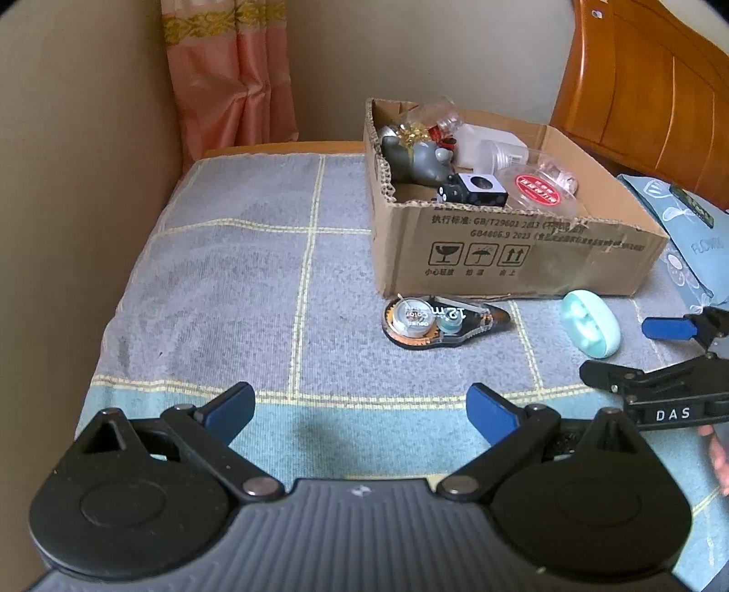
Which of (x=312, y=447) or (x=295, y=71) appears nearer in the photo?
(x=312, y=447)

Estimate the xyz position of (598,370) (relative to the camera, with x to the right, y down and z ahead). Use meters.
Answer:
(0.155, 0.042, 0.180)

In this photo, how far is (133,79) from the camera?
374 millimetres

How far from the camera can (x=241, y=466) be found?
6.6cm

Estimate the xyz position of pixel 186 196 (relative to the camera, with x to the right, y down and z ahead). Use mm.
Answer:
(-180, -112, 303)

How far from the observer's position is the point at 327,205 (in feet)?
0.989

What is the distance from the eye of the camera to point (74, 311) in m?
0.355

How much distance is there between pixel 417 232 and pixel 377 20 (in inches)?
31.48

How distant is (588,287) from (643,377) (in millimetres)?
111

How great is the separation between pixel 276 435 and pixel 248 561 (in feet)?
0.441

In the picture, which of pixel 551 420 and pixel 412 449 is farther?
pixel 412 449

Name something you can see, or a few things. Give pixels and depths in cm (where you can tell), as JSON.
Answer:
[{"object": "cardboard box", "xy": [510, 255], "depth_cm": 20.5}, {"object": "wooden headboard", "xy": [661, 91]}, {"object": "pink curtain", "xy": [233, 73], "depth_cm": 46.9}, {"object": "correction tape dispenser", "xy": [442, 321], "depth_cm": 21.1}, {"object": "beige wall", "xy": [69, 182]}]

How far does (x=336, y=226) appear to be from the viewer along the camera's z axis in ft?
0.927

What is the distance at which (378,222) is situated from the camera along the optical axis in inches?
8.33

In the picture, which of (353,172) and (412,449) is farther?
(353,172)

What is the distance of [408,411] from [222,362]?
11.3 cm

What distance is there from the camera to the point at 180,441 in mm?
74

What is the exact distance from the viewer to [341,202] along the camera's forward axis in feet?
1.007
